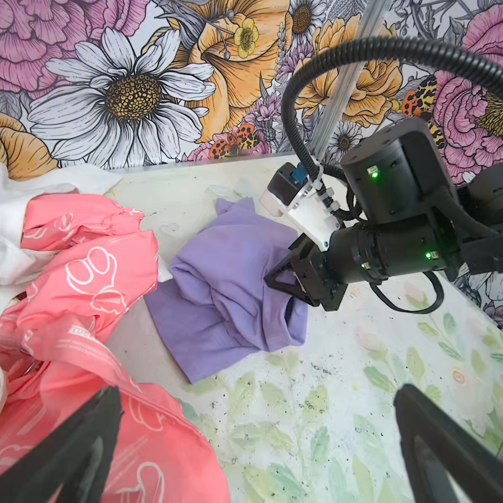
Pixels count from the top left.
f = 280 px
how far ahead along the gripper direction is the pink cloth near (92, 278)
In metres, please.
0.142 m along the approach axis.
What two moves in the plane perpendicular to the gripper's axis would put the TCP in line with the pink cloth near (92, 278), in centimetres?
In the gripper frame, pointing the fingers straight at the pink cloth near (92, 278) calls for a shift of 13.9 cm to the left and 4.6 cm down.
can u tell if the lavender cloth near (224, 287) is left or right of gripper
Confirmed: left.
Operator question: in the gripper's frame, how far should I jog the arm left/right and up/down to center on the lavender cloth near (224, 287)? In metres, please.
It's 0.042 m to the left and 0.124 m down in the gripper's frame.
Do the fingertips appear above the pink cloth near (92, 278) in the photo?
No.
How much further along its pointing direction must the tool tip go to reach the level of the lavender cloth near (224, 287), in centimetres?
Around 24.1 cm forward.
